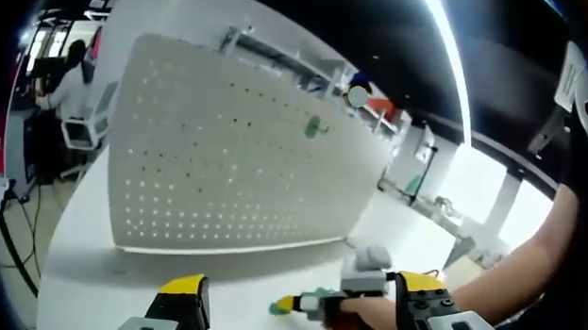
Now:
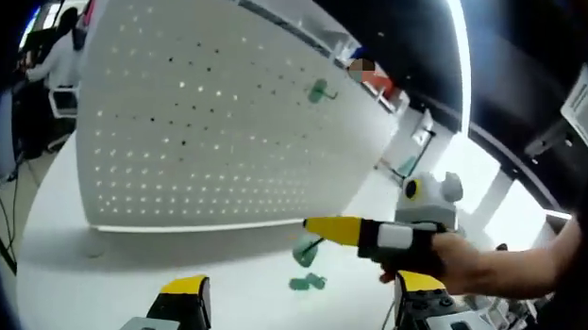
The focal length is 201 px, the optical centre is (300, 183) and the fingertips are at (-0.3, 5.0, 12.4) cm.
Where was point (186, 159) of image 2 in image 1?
[204, 190]
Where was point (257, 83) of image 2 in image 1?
[259, 125]
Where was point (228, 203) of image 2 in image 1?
[242, 228]
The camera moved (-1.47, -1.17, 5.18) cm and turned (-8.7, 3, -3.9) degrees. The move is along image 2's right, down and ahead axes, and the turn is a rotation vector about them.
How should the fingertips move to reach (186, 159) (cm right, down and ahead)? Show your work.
Match in image 1: (204, 190)
Lens distortion: too large to triangulate
Depth by eye ≈ 25.5 cm
Right of the camera ≈ -16.4 cm
Down from the camera ≈ -3.4 cm
From the fingertips = (right, down, depth) - fingertips = (-16.4, -3.4, 25.5) - (-0.3, 5.0, 12.4) = (-16.1, -8.4, 13.1) cm
Would closing now pinch that exact spot? no
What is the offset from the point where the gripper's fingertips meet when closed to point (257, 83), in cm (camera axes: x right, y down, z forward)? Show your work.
Match in image 1: (259, 125)
Lens distortion: too large to triangulate
Depth by eye ≈ 24.8 cm
Right of the camera ≈ -5.9 cm
Down from the camera ≈ -13.8 cm
From the fingertips = (right, down, depth) - fingertips = (-5.9, -13.8, 24.8) - (-0.3, 5.0, 12.4) = (-5.6, -18.8, 12.4) cm
Would closing now pinch that exact spot? no
